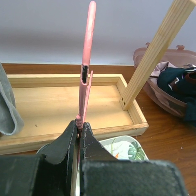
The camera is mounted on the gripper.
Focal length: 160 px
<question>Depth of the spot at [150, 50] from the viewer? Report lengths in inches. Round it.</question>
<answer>Approximately 17 inches.</answer>
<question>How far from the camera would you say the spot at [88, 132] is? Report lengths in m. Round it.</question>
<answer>Approximately 0.11 meters.</answer>
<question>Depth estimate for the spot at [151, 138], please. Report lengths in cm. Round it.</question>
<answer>Approximately 53 centimeters.</answer>
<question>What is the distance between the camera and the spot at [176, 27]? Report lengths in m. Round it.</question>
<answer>Approximately 0.35 meters.</answer>
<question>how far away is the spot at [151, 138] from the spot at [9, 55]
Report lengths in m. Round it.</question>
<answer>Approximately 0.60 meters.</answer>
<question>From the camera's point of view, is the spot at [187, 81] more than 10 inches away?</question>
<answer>Yes.</answer>
